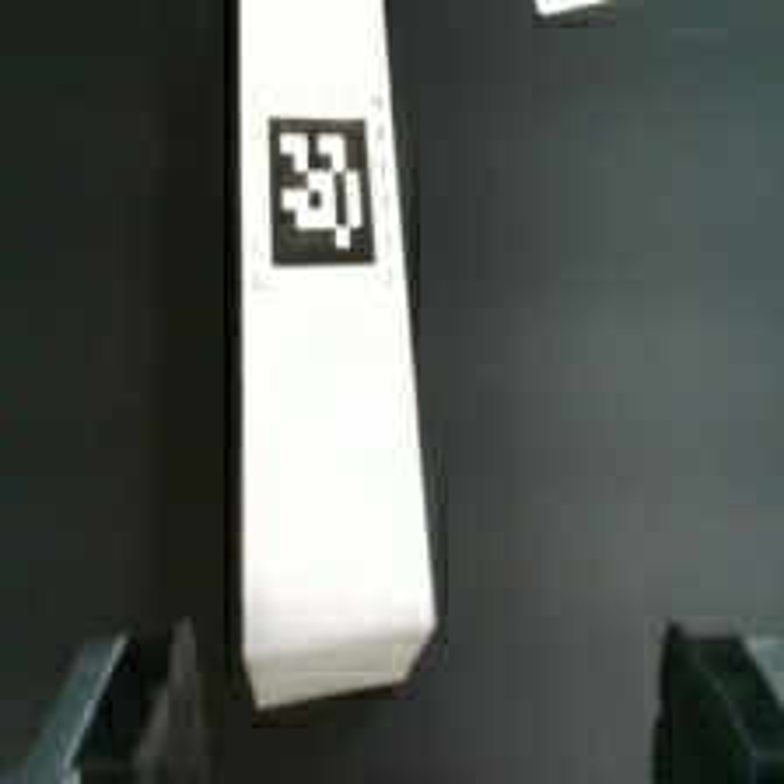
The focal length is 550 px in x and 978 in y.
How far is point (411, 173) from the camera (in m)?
0.150
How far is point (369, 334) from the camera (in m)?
0.101
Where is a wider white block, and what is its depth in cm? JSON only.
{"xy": [337, 558], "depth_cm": 9.0}
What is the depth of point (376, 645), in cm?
9.1
